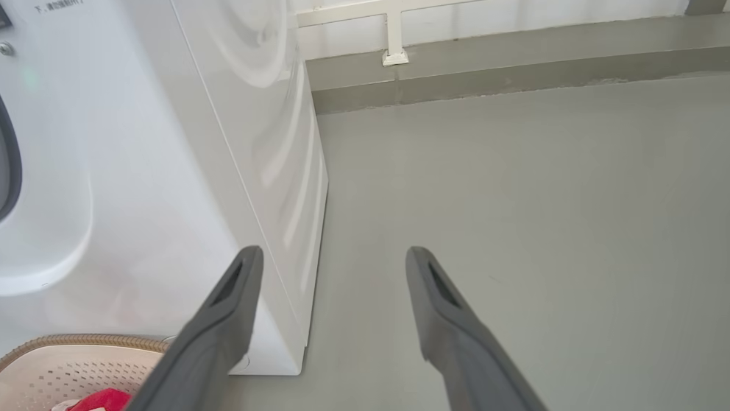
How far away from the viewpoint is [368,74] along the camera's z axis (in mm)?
1157

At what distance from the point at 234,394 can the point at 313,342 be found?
0.138 metres

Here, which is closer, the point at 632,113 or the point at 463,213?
the point at 463,213

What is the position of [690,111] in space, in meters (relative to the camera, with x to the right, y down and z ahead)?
(0.808, -0.233, 0.976)

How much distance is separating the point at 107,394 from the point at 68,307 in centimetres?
14.6

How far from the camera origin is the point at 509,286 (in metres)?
0.615

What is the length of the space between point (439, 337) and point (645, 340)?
60.3 cm

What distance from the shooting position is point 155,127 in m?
0.231

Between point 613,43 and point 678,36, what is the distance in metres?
0.180

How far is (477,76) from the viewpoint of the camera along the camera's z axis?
3.644 ft

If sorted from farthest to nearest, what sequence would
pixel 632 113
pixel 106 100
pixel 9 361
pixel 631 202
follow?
1. pixel 632 113
2. pixel 631 202
3. pixel 9 361
4. pixel 106 100

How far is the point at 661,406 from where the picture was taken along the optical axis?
45.8 centimetres

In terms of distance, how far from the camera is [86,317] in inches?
15.02

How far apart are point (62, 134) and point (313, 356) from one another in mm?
431

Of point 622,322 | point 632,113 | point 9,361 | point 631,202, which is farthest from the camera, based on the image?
point 632,113

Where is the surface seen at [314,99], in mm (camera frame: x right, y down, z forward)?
(-162, -328, 1134)

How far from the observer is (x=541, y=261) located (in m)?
0.650

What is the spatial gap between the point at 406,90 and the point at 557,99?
417mm

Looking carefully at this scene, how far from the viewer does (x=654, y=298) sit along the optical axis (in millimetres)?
577

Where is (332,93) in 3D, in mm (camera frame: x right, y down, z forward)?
(-103, -342, 1127)

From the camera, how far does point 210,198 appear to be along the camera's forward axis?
27.4 centimetres

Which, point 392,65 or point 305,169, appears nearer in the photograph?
point 305,169

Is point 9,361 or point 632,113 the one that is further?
point 632,113
